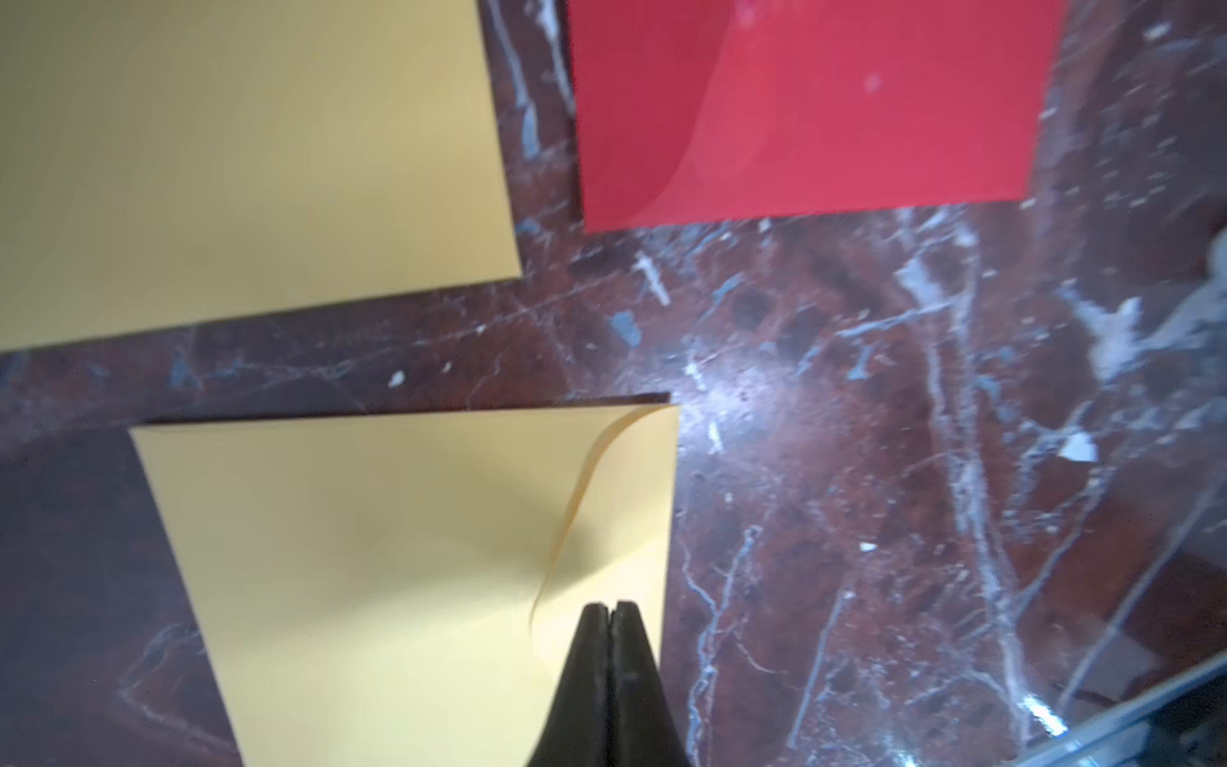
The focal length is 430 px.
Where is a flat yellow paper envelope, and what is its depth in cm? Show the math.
Location: (372, 564)
Endpoints: (190, 602), (665, 581)
Span in pixels = √((665 - 190)² + (602 - 581)²) = 475 px
Actual span ≈ 11.2 cm
Depth = focal length × actual span / span in pixels = 430 × 11.2 / 475 = 10.1 cm
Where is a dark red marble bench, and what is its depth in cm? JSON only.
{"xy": [864, 464], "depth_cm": 12.3}
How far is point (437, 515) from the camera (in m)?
0.101
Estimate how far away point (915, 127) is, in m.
0.094
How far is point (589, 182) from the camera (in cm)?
8.3
